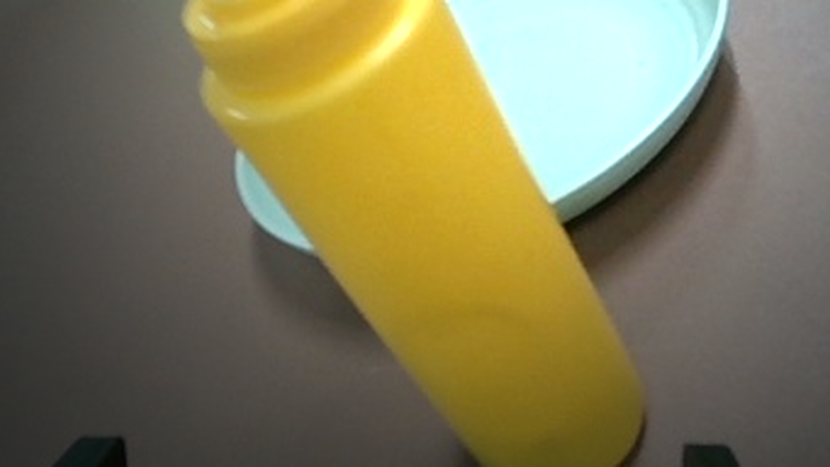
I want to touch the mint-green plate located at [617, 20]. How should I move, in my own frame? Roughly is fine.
Travel 3 inches right, 3 inches up and 9 inches forward.
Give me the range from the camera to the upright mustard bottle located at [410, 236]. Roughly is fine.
About 7 inches from the camera.
